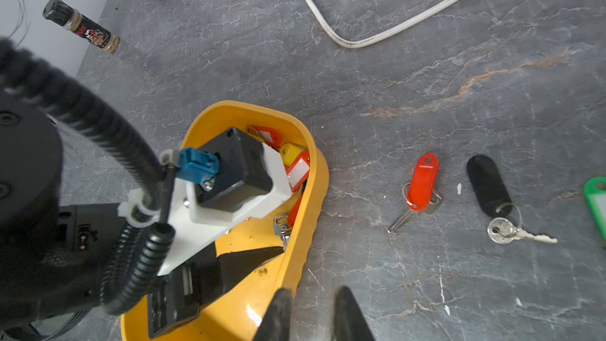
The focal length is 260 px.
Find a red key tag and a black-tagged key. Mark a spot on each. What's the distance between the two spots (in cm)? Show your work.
Red key tag: at (428, 165), depth ≈ 23.0 cm
Black-tagged key: at (486, 179), depth ≈ 21.4 cm
Offset across the image ≈ 4.1 cm
Depth offset = 23.0 - 21.4 = 1.6 cm
Total distance = √(offset across the image² + depth offset²) = √(4.1² + 1.6²) = 4.4 cm
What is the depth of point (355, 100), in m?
0.287
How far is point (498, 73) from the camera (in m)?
0.235
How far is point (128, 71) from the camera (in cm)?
50.1
